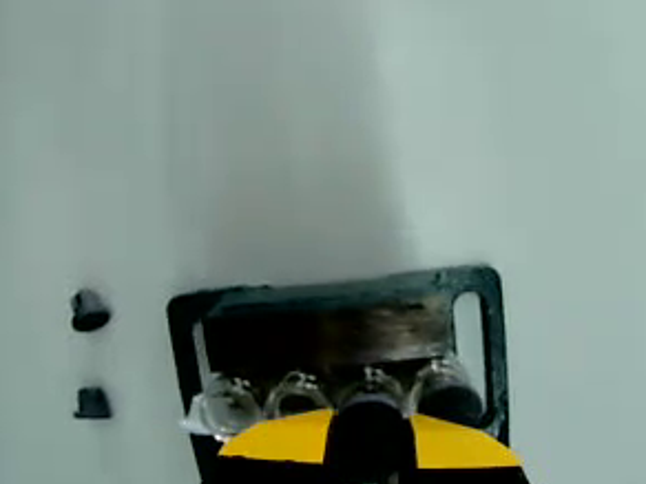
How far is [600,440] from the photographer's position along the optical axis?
0.18 metres

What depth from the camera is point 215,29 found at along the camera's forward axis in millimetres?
186

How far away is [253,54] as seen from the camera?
18.6 cm

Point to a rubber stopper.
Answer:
[366,436]

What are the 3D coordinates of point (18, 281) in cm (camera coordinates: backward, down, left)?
(-20.0, 2.4, 15.3)

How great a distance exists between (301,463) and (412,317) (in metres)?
0.07

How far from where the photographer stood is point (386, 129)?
18.3cm

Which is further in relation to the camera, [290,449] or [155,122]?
[155,122]

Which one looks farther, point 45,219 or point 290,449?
point 45,219

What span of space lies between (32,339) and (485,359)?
213 mm

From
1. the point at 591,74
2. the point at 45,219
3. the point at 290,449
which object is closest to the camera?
the point at 290,449

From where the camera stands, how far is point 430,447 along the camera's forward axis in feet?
0.30

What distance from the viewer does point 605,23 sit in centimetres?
17.2

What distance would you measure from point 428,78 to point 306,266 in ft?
0.30

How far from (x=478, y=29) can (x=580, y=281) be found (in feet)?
0.39

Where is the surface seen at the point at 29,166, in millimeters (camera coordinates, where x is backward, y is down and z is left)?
(-197, -33, 145)

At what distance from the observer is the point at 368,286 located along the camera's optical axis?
0.578ft

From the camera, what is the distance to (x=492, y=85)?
0.586 feet
